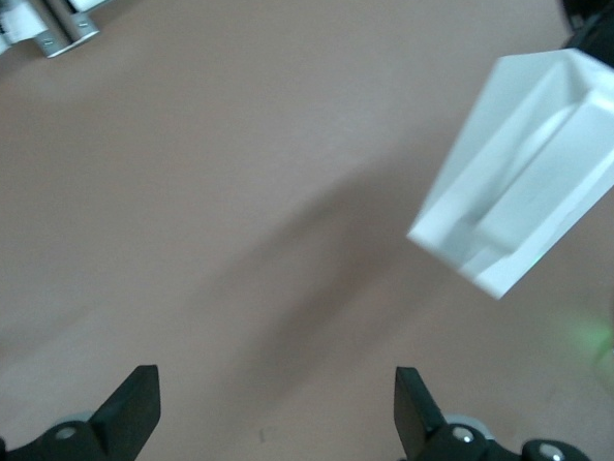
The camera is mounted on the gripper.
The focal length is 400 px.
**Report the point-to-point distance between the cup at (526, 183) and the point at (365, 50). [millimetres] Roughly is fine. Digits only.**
531

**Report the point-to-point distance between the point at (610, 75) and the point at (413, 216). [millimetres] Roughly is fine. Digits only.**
451

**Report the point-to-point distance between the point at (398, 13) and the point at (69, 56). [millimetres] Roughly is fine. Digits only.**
545

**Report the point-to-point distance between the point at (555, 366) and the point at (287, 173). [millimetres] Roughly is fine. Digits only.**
569

